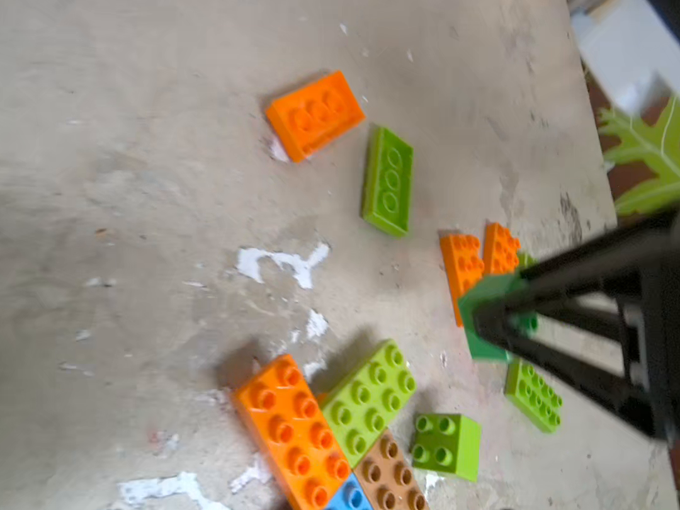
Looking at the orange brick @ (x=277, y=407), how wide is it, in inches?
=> 1.3 in
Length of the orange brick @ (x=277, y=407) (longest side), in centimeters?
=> 6.3 cm
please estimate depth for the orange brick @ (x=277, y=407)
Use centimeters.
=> 18.6 cm
